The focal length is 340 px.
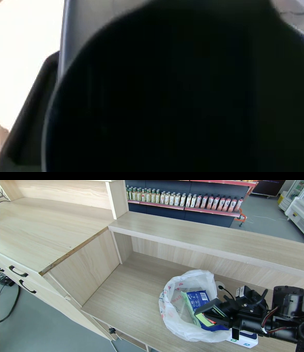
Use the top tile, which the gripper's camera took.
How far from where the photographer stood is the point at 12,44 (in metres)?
0.19

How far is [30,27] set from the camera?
7.80 inches

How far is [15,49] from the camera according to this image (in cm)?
18.8

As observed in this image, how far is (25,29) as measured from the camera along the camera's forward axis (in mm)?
197

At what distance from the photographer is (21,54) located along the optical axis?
18.7 centimetres
